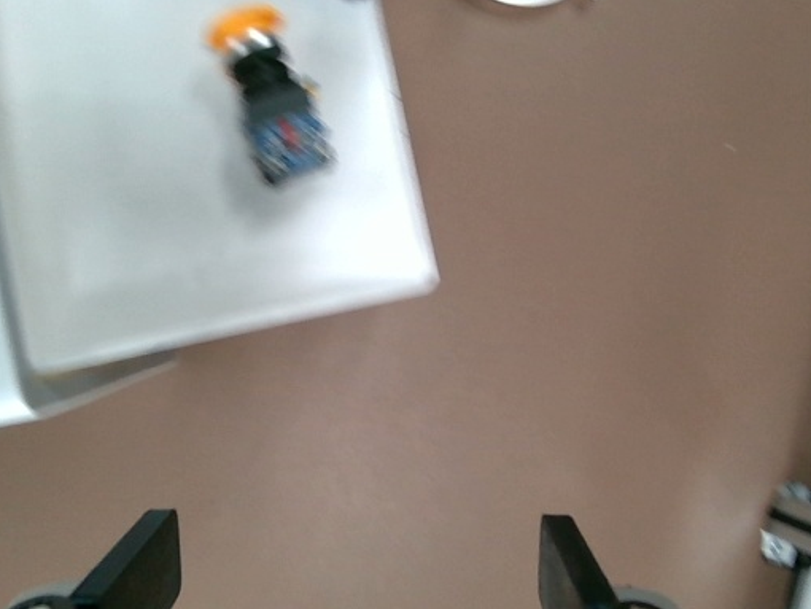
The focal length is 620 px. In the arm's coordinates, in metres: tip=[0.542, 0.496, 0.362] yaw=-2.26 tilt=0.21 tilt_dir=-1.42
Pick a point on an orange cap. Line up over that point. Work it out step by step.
Orange cap: at (231, 29)
Where the gripper would land: (330, 392)
Gap right in the picture ≈ -0.052 m
Gap up in the picture ≈ 0.195 m
Picture right, in the arm's axes = (cos(yaw), sin(yaw)) = (cos(-2.26), sin(-2.26)) = (-0.636, -0.772)
Picture up, in the arm's axes = (-sin(yaw), cos(yaw)) = (0.772, -0.636)
Move = gap right × picture right + gap up × picture up = -0.052 × (-0.636, -0.772) + 0.195 × (0.772, -0.636) = (0.184, -0.084) m
Target = tip + move = (0.542, 0.496) + (0.184, -0.084) = (0.726, 0.412) m
Length of the move = √(0.184² + (-0.084)²) = 0.202 m
Lined up to begin with (within 0.02 m)? 0.202 ≥ 0.02, so no
